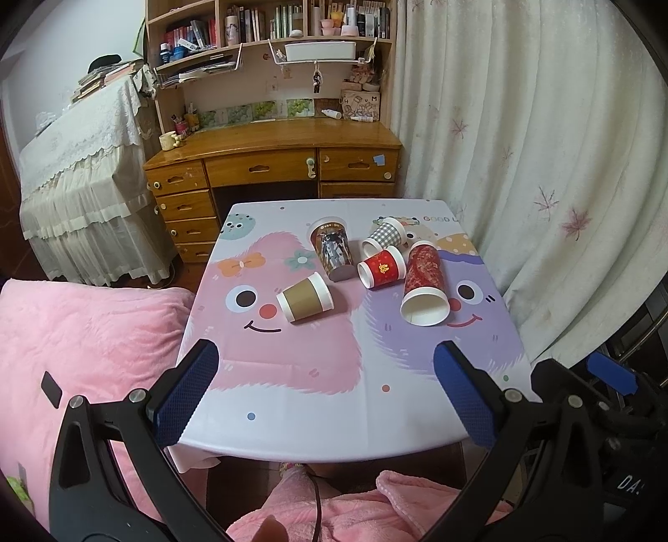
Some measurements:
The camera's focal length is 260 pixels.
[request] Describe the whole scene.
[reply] Five paper cups in different colours and patterns are lying or leaning on a table in a home. Behind it are a wooden desk with drawers and shelves of books, with a pale curtain on the right and pink fabric on the left. Black gripper arms with blue pads reach in from the bottom.
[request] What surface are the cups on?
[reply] The cups are on a table covered with a cloth printed with cartoon faces.
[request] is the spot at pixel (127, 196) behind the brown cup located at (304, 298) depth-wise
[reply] Yes.
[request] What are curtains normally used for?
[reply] Curtains are normally used to block light and give privacy.
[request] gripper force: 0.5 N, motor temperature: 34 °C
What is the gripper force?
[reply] It is 0.5 N.
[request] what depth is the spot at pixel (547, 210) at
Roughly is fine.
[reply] Looks like 0.36 metres.
